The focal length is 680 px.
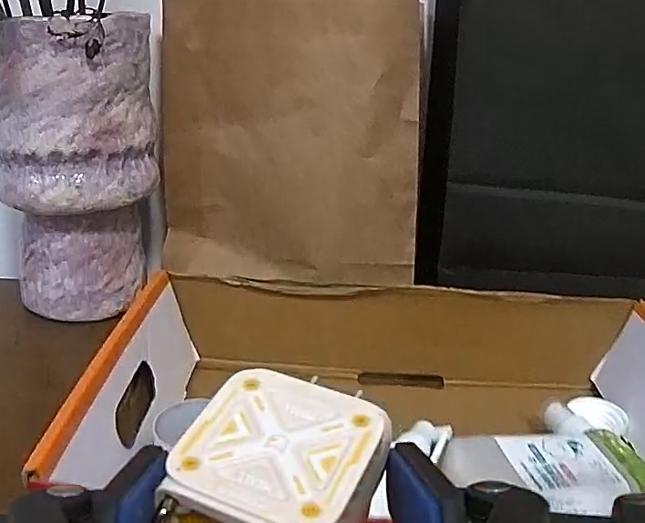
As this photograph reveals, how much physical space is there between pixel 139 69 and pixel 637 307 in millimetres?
401

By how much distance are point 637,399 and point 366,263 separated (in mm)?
235

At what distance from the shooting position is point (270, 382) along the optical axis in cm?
15.4

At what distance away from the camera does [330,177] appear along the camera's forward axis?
525 millimetres

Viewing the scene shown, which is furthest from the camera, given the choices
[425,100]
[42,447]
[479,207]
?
[425,100]

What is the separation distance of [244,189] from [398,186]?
0.399ft

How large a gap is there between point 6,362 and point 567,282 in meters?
0.428

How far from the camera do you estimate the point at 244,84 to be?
0.521m

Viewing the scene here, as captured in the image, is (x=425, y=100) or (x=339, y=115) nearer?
(x=339, y=115)

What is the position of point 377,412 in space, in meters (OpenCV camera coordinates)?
(0.012, 0.033, 0.148)

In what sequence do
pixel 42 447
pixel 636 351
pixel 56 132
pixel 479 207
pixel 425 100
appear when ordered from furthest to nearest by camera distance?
pixel 425 100 > pixel 479 207 > pixel 56 132 > pixel 636 351 > pixel 42 447

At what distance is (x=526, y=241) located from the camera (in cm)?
49.8

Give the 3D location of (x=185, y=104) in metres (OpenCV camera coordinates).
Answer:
(-0.110, -0.129, 0.535)

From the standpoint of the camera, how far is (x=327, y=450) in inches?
5.43

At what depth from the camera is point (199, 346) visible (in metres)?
0.459

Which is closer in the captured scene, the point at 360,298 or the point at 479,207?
the point at 360,298

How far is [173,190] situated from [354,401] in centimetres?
43.6

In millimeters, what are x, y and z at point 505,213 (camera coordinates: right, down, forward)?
(136, -36, 492)

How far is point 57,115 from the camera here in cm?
45.4

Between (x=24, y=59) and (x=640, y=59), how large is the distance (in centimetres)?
45.3

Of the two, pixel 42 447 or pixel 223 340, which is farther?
pixel 223 340

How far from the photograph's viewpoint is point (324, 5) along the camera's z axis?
500 millimetres

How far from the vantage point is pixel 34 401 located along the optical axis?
407mm
